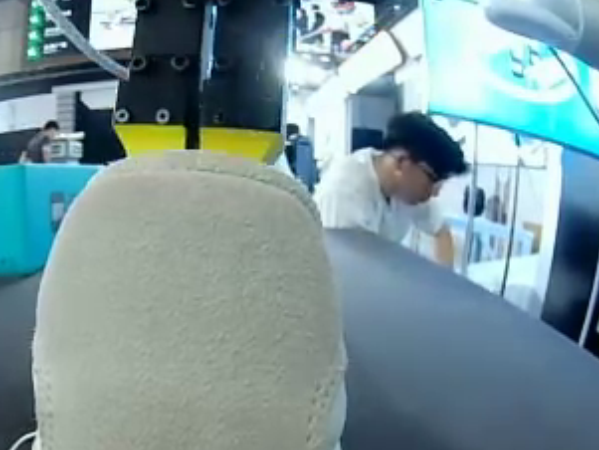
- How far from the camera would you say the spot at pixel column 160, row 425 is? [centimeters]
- 6 centimeters
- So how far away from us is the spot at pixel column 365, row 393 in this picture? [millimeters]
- 243 millimeters
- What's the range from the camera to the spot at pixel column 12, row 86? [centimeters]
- 518 centimeters
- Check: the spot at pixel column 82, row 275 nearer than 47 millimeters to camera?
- no
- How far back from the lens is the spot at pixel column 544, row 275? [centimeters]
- 183 centimeters
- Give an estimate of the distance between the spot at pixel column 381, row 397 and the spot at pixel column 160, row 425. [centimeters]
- 21 centimeters
